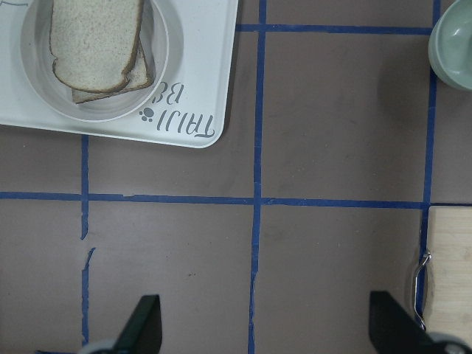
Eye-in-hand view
Seen from the wrist camera, the bread @ (94,37) is offset from the fingertips by 194 mm left.
In the wrist view, the vertical jog that puts the tool tip in line with the bread @ (94,37) is 203 mm up.
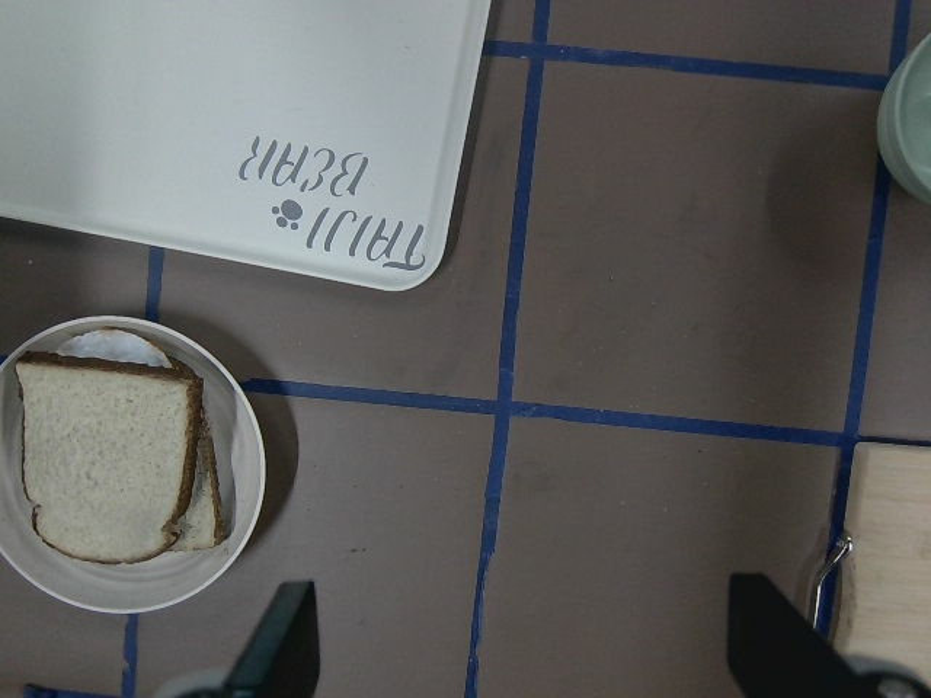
Seen from the wrist camera, the plate @ (150,585) is offset from the fingertips by 232 mm left.
